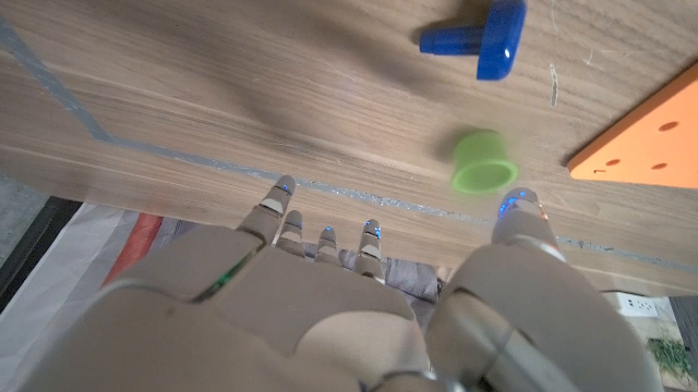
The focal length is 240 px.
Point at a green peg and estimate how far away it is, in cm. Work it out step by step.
Pixel: (483, 161)
Edges: (484, 131), (484, 192)
Span in the image = 192 - 131 = 61 px
True span ≈ 4.9 cm
Depth = focal length * true span / span in the image = 240 * 4.9 / 61 = 19.3 cm
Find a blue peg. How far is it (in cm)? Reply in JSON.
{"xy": [480, 32], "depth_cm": 12.7}
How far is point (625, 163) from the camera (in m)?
0.208
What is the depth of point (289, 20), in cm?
14.3
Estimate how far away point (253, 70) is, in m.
0.175
